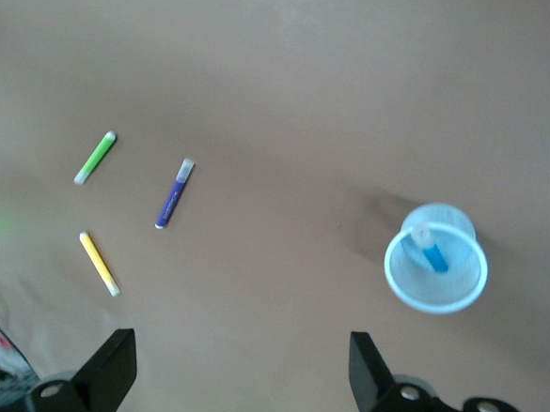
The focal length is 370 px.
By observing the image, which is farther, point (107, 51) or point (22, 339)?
point (22, 339)

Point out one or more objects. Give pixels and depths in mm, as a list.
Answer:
- slim teal-blue marker (430, 251): 355 mm

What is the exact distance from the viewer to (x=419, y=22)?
38.3cm

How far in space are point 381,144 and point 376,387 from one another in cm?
35.4

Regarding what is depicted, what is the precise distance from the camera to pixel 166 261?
0.618 metres

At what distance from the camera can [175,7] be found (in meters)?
0.498

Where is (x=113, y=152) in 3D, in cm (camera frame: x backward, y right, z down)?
(-61.0, -27.4, -9.1)

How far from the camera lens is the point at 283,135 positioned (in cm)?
47.6

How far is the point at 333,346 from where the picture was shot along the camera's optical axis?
52.2cm

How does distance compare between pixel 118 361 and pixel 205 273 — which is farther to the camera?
pixel 205 273

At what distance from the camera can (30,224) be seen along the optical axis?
2.493 ft

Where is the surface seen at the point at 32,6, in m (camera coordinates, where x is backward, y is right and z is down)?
(-0.608, -0.411, -0.340)

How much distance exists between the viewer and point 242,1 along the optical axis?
457 mm

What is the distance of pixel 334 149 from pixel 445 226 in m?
0.172

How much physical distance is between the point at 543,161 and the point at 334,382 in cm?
39.5

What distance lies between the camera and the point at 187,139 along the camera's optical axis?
1.774 feet

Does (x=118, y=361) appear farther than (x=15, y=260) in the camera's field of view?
No

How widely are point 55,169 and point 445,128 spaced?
0.667 m
